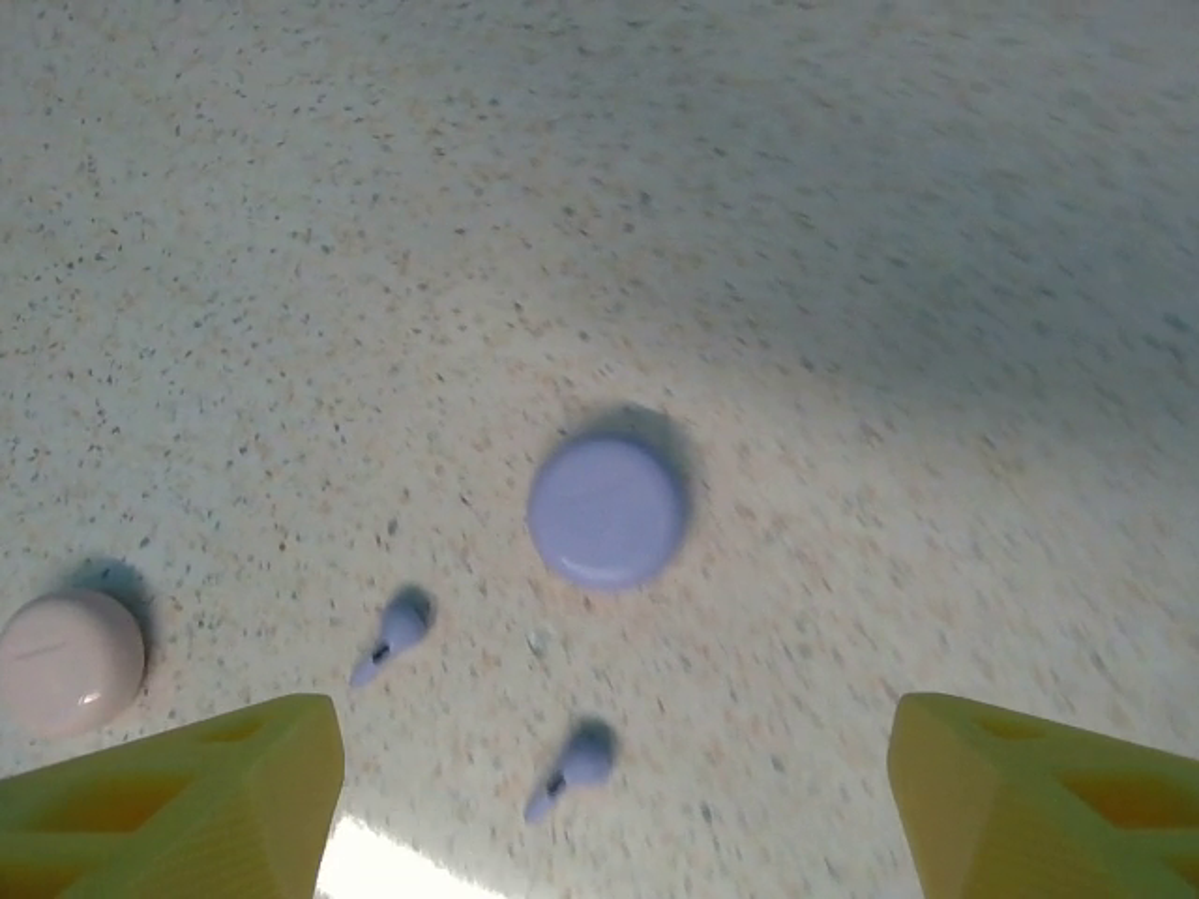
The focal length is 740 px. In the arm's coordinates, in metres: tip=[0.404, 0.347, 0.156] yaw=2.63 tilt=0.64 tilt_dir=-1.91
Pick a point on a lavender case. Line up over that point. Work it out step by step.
Lavender case: pixel (606, 510)
Spot straight below the gripper: (668, 639)
Offset right in the picture ~ -0.017 m
Offset up in the picture ~ 0.039 m
Picture right, in the arm's axes = (cos(yaw), sin(yaw)) = (cos(2.63), sin(2.63)) = (-0.872, 0.490)
Picture up, in the arm's axes = (-sin(yaw), cos(yaw)) = (-0.490, -0.872)
Move = offset right * picture right + offset up * picture up = -0.017 * (-0.872, 0.490) + 0.039 * (-0.490, -0.872) = (-0.004, -0.042) m
Goal = tip + move = (0.404, 0.347) + (-0.004, -0.042) = (0.400, 0.305) m
Length of the move = sqrt((-0.004)**2 + (-0.042)**2) = 0.042 m
Lined up to begin with (within 0.02 m)? 0.042 >= 0.02, so no
